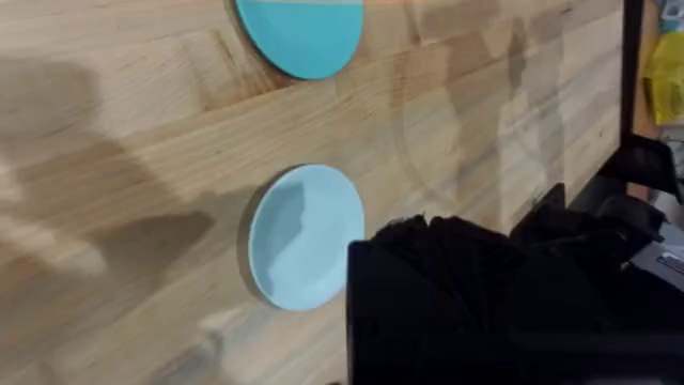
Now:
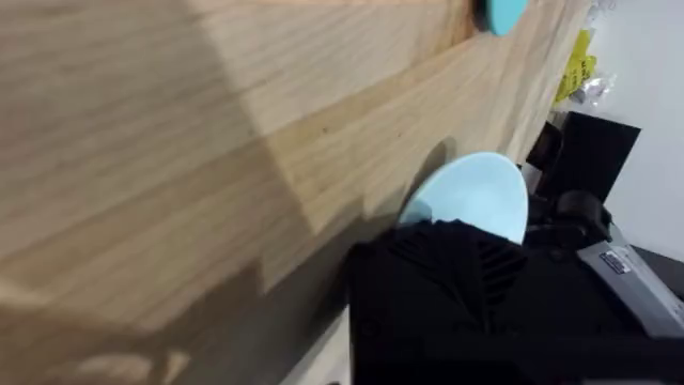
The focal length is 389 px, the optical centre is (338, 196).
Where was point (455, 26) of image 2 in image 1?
[255, 82]
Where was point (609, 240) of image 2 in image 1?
[660, 239]
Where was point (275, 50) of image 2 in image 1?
[59, 117]
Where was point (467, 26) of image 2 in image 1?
[274, 80]
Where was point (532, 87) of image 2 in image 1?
[507, 106]
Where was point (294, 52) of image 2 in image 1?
[74, 116]
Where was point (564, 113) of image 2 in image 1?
out of view
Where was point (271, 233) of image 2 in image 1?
[94, 203]
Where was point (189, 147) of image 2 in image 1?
[17, 157]
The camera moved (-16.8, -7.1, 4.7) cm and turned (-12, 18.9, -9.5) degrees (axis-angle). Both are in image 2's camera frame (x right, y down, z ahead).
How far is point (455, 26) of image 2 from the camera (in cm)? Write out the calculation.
Match in image 1: (255, 82)
Lens distortion: small
With the camera's turn undone = (255, 82) rotated by (12, -18.9, 9.5) degrees = (122, -66)
Shift in x = 122 - 455 = -333 px
Pixels from centre = 122 - 338 = -216 px
Depth = (focal length · move right - pixels from centre · move ahead) / shift = (389 · (-16.8) - (-216) · 4.7) / (-333) = (-6535.2 - (-1015.2)) / (-333) = -5520 / (-333) = 16.6 cm
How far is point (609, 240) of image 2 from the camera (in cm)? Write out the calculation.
Match in image 1: (660, 239)
Lens distortion: small
With the camera's turn undone = (660, 239) rotated by (12, -18.9, 9.5) degrees = (480, 190)
Shift in x = 480 - 609 = -129 px
Pixels from centre = 480 - 338 = 142 px
Depth = (focal length · move right - pixels from centre · move ahead) / shift = (389 · (-16.8) - 142 · 4.7) / (-129) = (-6535.2 - 667.4) / (-129) = -7202.6 / (-129) = 55.8 cm
